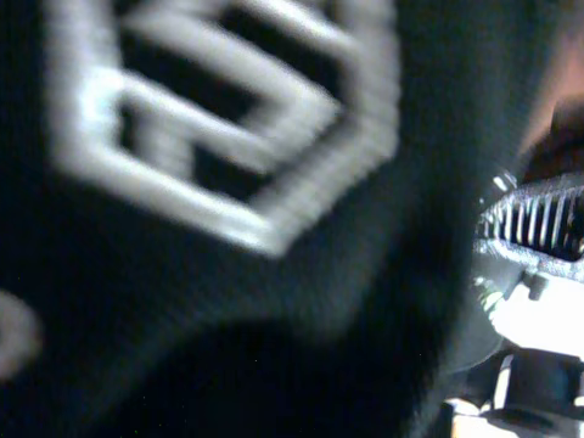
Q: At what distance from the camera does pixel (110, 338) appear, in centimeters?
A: Somewhere near 6.3 centimeters.
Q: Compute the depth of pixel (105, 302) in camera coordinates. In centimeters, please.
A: It's about 6.3 centimeters away.
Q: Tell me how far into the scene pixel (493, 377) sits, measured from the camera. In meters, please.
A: Looks like 0.411 meters.
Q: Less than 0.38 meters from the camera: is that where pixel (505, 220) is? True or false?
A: True.
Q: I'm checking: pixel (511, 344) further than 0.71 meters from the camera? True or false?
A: False.
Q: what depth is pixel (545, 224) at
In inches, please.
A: Pixel (545, 224) sits about 6.9 inches away.
